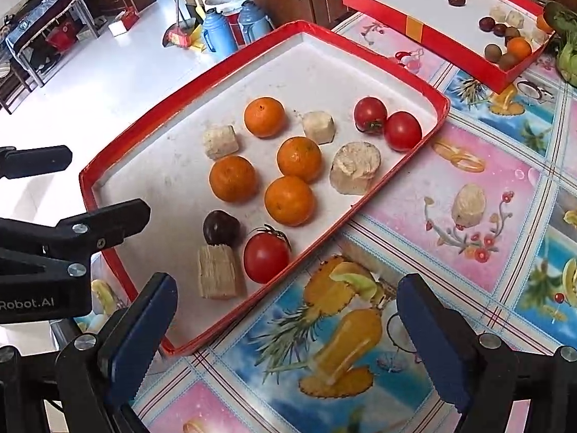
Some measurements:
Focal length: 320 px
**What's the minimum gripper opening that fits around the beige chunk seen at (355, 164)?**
32mm

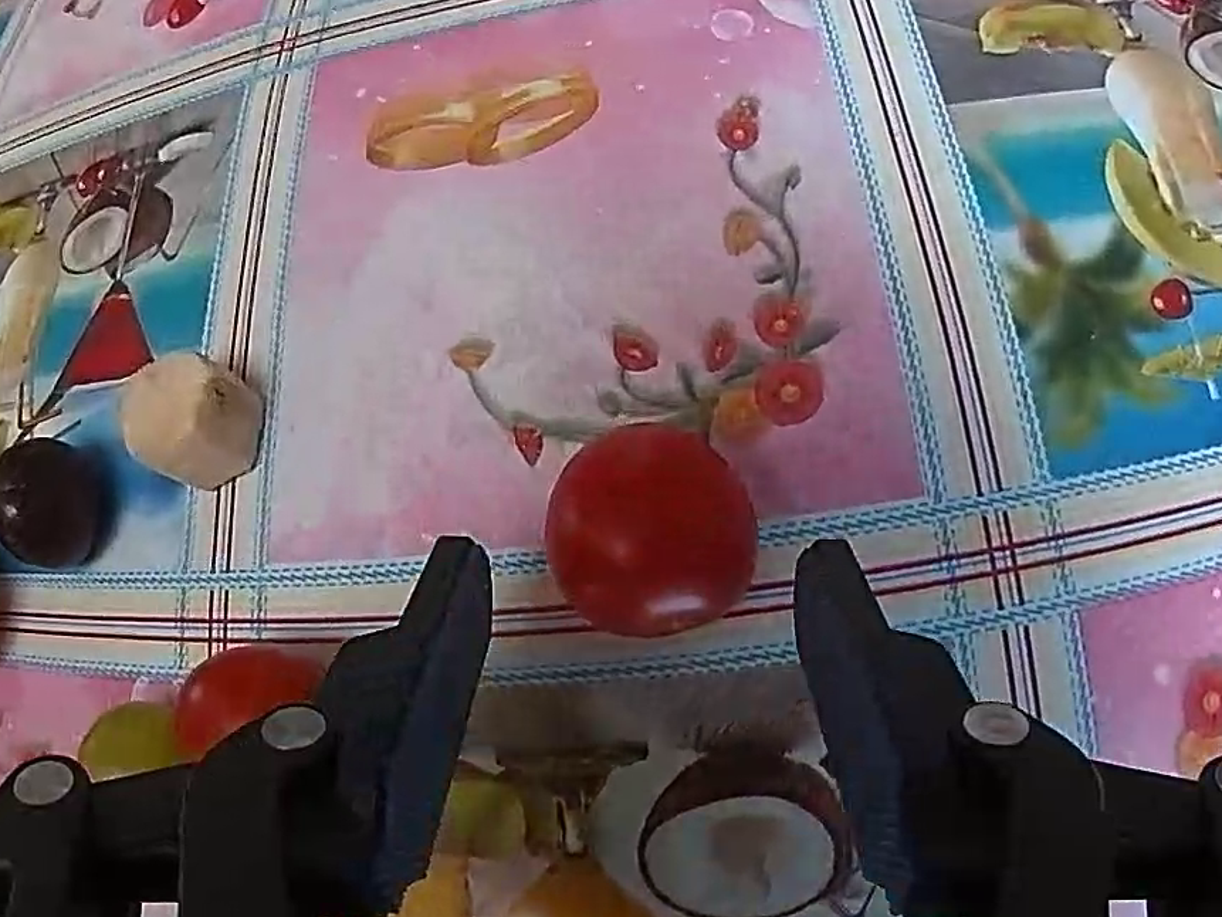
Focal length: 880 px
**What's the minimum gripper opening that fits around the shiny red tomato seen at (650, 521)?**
31mm

